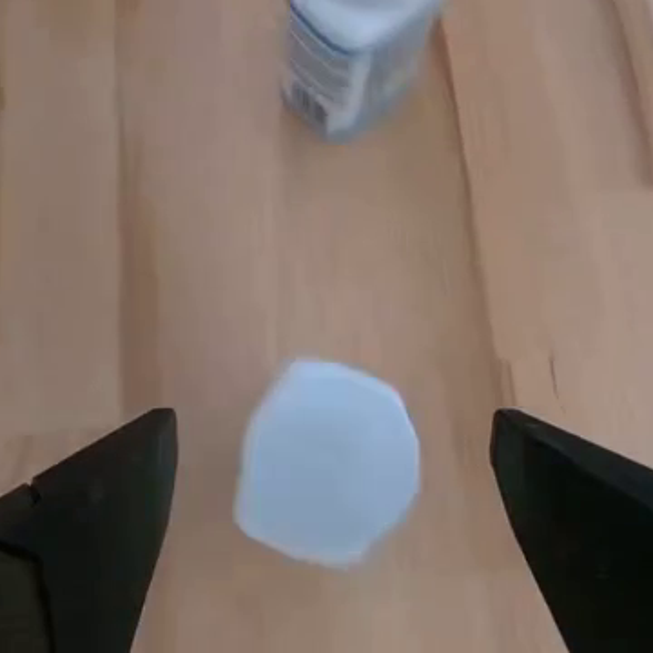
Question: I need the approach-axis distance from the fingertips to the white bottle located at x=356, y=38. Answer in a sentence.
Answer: Counting only the direction the gripper points, the white bottle located at x=356, y=38 is ahead of the jaw tips by 10.7 centimetres.

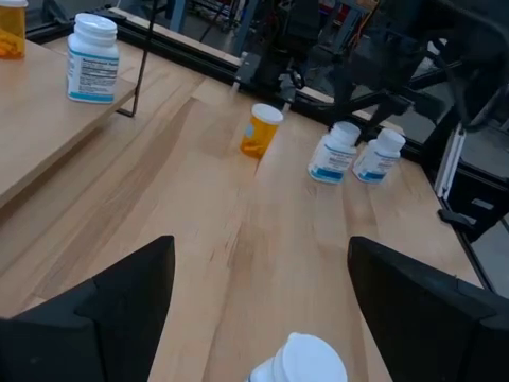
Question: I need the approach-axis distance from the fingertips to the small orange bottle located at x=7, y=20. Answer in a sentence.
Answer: Counting only the direction the gripper points, the small orange bottle located at x=7, y=20 is ahead of the jaw tips by 31.2 centimetres.

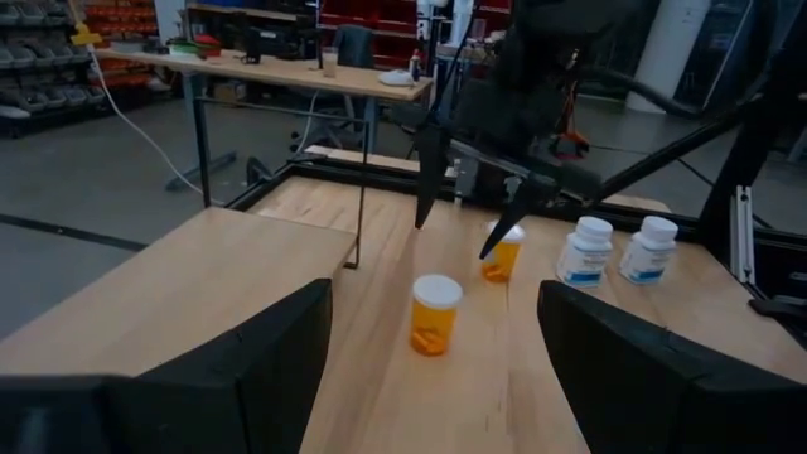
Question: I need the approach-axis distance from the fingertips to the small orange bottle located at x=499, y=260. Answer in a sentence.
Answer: Counting only the direction the gripper points, the small orange bottle located at x=499, y=260 is ahead of the jaw tips by 36.5 centimetres.

